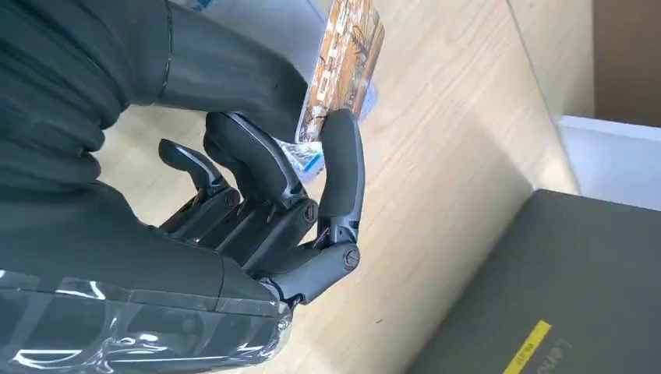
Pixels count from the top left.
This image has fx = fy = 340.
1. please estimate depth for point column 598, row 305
30.7 cm.
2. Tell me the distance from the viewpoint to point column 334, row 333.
34.2 cm.
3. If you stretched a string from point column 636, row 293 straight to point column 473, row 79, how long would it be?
23.8 cm.
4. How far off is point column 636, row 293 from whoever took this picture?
29.1 cm.
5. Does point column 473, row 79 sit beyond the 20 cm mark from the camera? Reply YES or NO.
YES.
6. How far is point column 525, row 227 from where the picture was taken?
42.7 cm.
